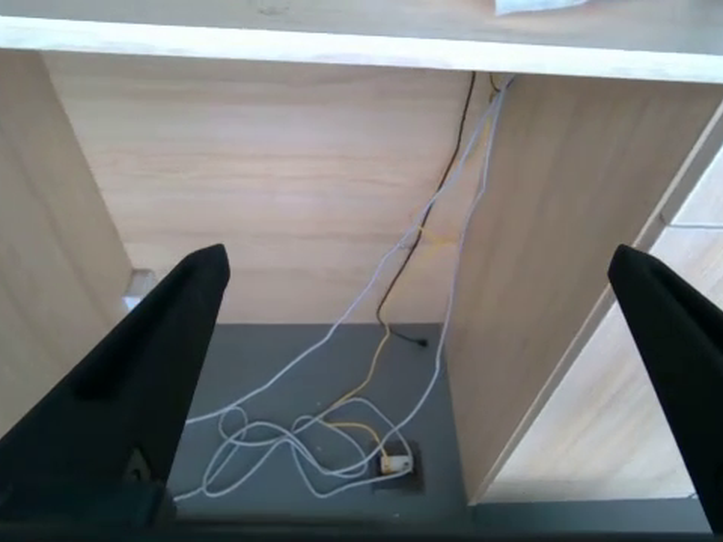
Looking at the spot at pixel [427, 423] and the spot at pixel [535, 62], what sits nearer the lens is the spot at pixel [535, 62].
Looking at the spot at pixel [365, 229] and the spot at pixel [175, 77], what sits nearer the lens is the spot at pixel [175, 77].
The distance between the camera and the spot at pixel [425, 324] comes out to 133.2 centimeters.
In the real scene, the spot at pixel [247, 396] and the spot at pixel [425, 324] are separated by 48.3 centimeters, point to point.
The spot at pixel [431, 411] sits 117.4 centimeters from the camera.
